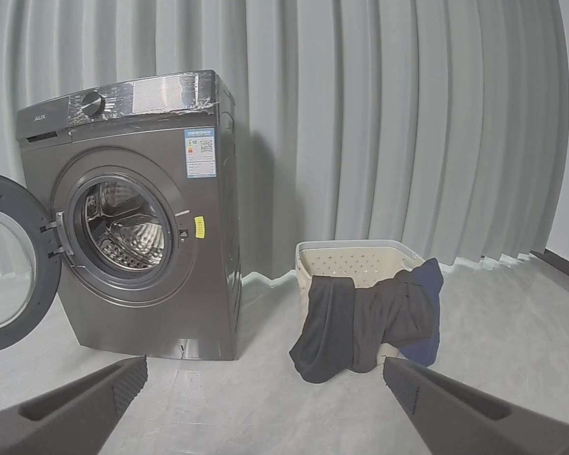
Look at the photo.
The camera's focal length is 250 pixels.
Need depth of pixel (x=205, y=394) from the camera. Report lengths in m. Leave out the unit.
0.636
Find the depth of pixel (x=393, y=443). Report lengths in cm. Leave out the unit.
50.1
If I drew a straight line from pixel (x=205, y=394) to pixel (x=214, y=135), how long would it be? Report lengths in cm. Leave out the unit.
70.5
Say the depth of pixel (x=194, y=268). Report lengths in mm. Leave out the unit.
628
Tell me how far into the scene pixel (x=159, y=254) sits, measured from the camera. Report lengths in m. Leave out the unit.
0.837
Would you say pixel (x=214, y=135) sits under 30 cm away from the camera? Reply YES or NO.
NO
